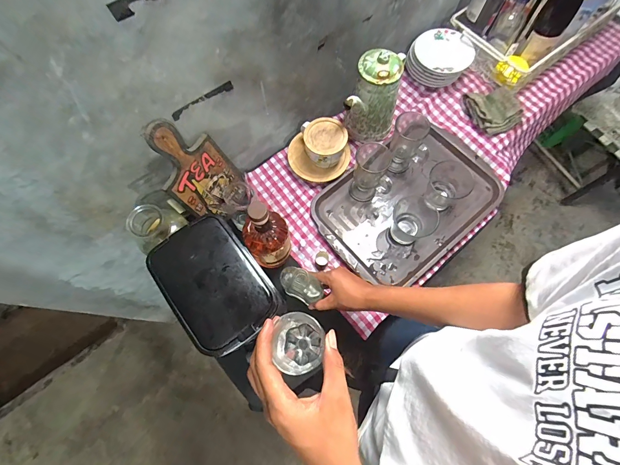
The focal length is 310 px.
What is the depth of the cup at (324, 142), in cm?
73.1
